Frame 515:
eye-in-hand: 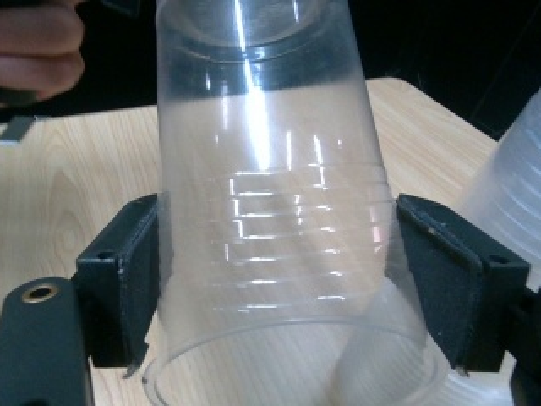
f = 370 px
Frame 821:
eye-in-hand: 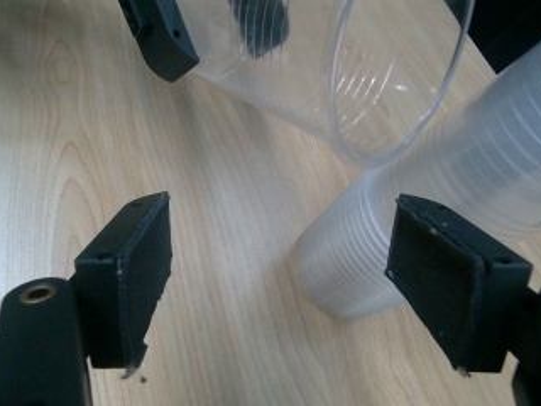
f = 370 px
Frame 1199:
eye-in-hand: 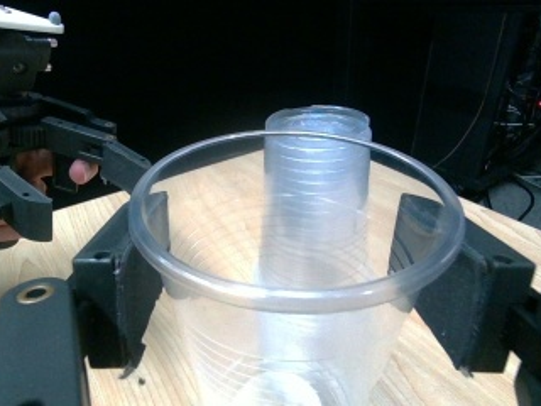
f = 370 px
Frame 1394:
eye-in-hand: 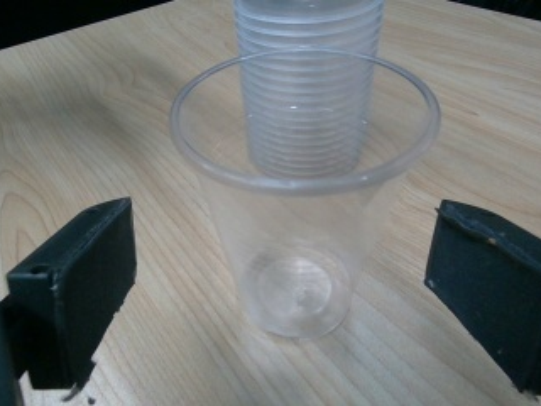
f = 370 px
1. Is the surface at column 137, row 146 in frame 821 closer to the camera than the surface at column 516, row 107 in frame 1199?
Yes.
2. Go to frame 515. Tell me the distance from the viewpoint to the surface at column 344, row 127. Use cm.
Around 9.3 cm.
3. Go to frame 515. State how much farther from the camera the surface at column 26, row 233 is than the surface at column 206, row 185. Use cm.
Around 18.4 cm.
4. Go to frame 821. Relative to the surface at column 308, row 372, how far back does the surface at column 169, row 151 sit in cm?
Around 3.9 cm.
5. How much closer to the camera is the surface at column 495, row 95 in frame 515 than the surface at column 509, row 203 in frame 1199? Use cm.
28.6 cm.
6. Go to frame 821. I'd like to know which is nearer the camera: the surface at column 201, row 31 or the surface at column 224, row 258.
The surface at column 201, row 31.
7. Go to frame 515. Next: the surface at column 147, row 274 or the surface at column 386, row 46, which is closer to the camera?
The surface at column 147, row 274.
